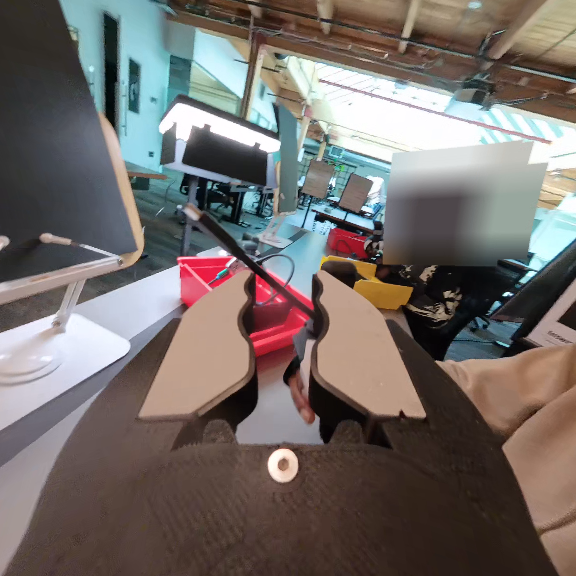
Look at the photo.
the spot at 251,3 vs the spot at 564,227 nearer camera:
spot at 251,3
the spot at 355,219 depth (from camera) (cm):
334
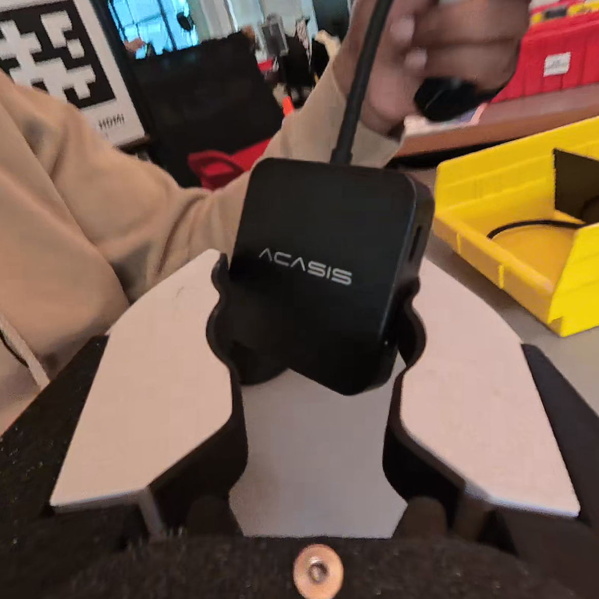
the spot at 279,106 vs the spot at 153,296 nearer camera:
spot at 153,296
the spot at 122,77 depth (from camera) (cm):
72
